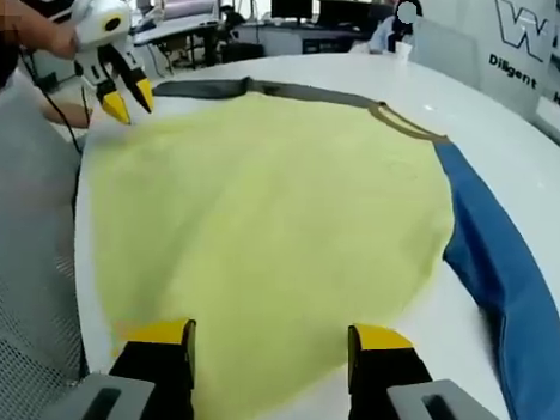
Looking at the point at 165,335 and the point at 215,137, what sits nearer the lens is the point at 165,335.
Taking depth into account, the point at 65,140 and the point at 152,204 are 9 inches apart.
The point at 152,204 sits 8 inches from the camera.
